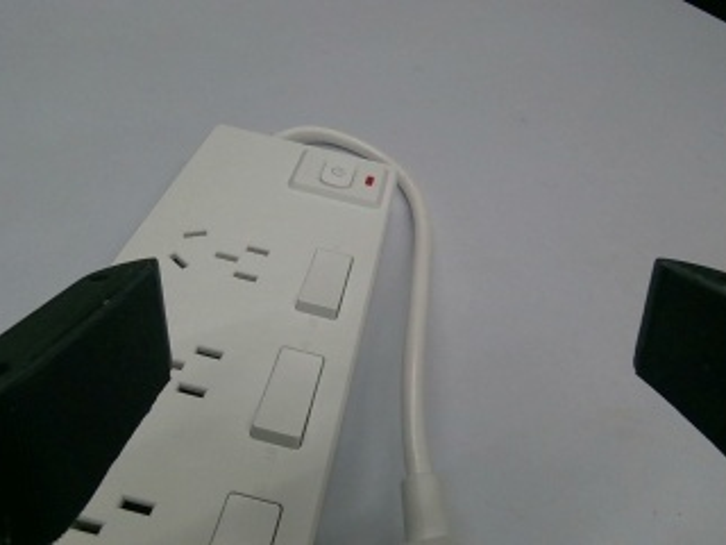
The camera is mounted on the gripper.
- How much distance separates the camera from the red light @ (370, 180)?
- 20.8 cm
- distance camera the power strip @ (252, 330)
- 15.3 cm
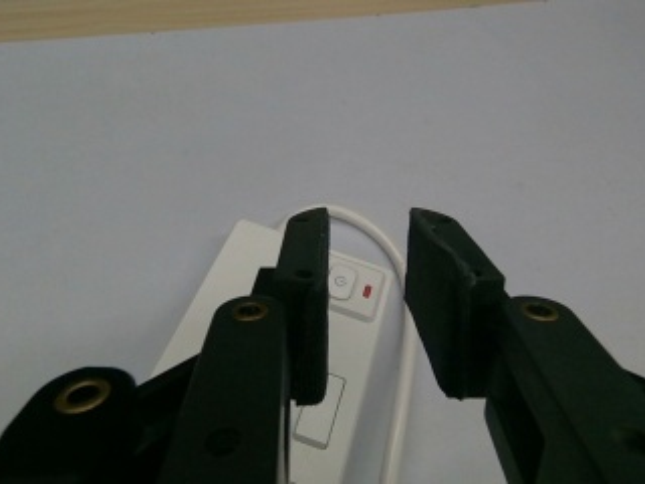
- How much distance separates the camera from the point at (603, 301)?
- 25.0 cm
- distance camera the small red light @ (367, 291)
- 20.9 cm
